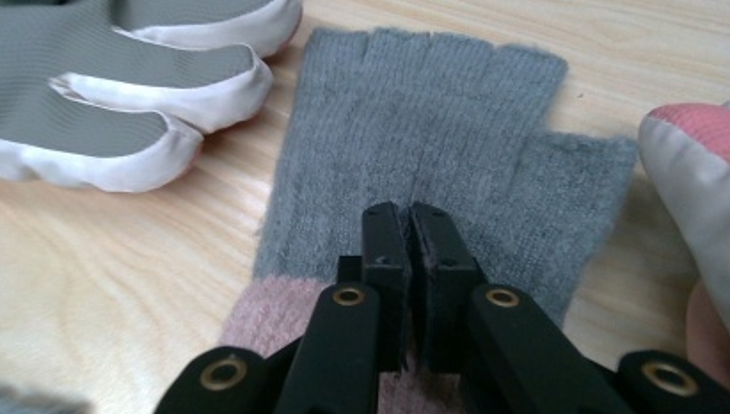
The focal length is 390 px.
(1) Which is the closer of the two, the grey palm at [103, 100] or pixel [473, 219]?
Solution: pixel [473, 219]
(2) Does pixel [71, 79] sit beyond the 30cm mark from the camera? (yes/no)
Solution: no
(3) how far the grey palm at [103, 100] from pixel [473, 219]
Solution: approximately 12.0cm
(4) depth of pixel [158, 375]
Solution: approximately 11.2cm
(5) Can you tell how far pixel [91, 258] is from the camera?
Solution: approximately 12.9cm
(6) which is nearer, pixel [452, 50] or pixel [661, 276]
Solution: pixel [661, 276]
(7) What's the distance from my viewpoint to pixel [91, 52]?
Solution: approximately 12.5cm
